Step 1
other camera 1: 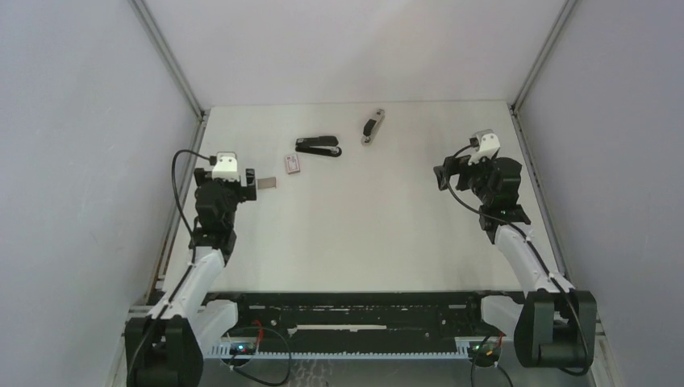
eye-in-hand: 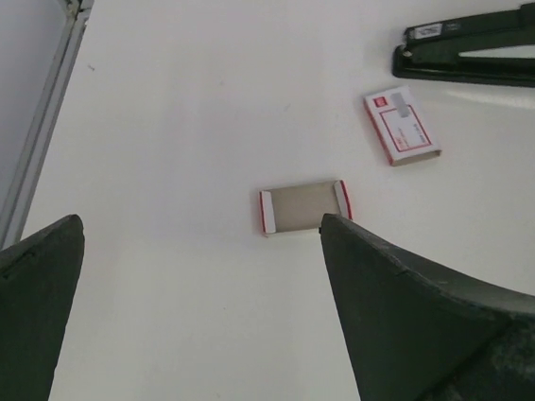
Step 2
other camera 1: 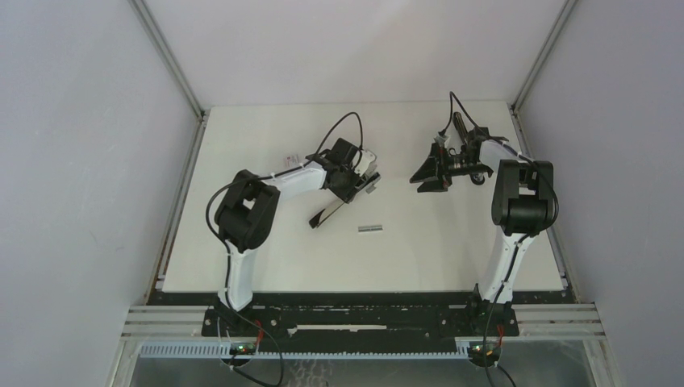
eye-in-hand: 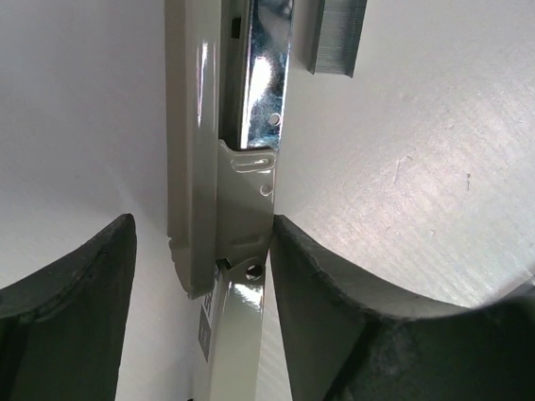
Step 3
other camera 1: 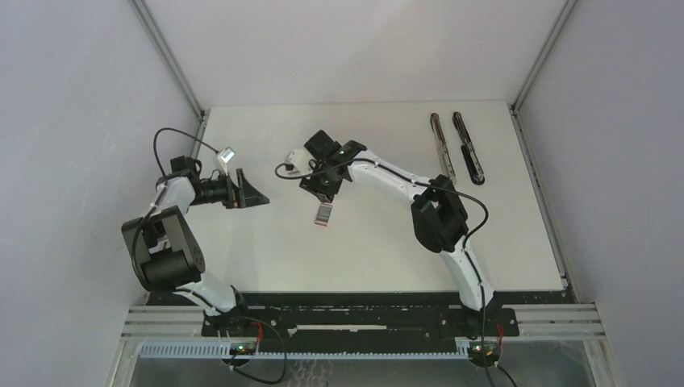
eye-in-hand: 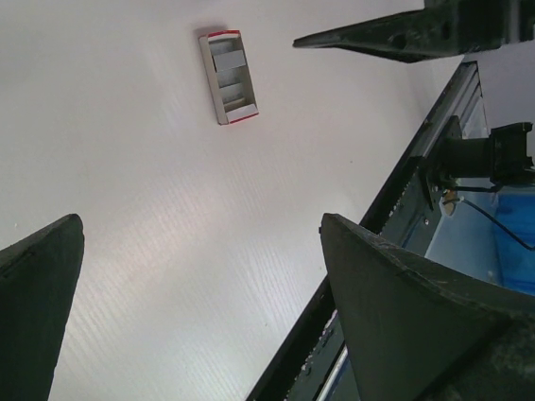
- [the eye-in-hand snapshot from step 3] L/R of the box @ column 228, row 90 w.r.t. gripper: Right
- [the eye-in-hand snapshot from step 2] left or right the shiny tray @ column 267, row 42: Right
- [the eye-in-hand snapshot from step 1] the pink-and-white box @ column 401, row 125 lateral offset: Right 6 inches
